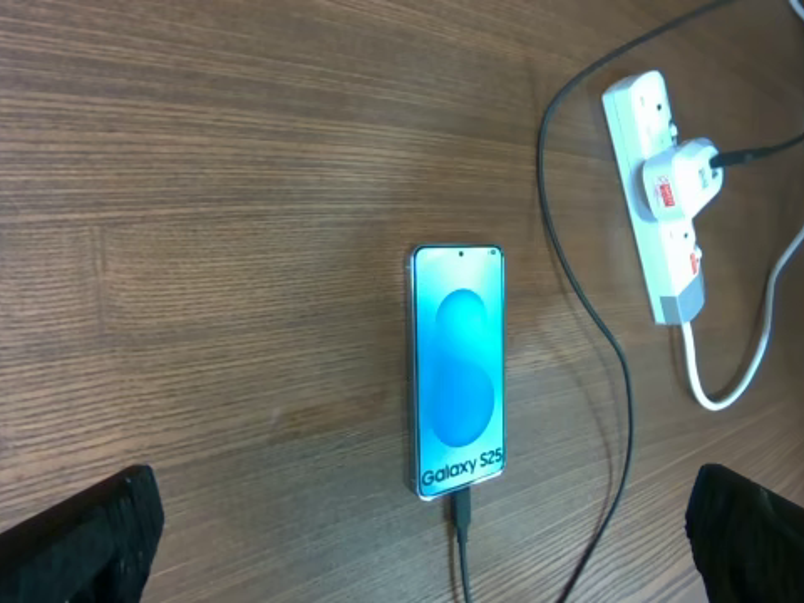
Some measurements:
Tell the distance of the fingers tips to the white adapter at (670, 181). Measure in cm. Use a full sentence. Measured from the fingertips, the white adapter at (670, 181) is 36.1cm away.
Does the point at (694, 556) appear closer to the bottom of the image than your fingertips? Yes.
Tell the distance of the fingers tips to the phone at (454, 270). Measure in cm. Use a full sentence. Measured from the fingertips, the phone at (454, 270) is 22.8cm away.
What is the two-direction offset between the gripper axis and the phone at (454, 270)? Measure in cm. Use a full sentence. The in-plane displacement from the gripper axis to the phone at (454, 270) amounts to 1.6cm to the right and 5.0cm down.
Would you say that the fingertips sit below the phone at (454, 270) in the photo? Yes.
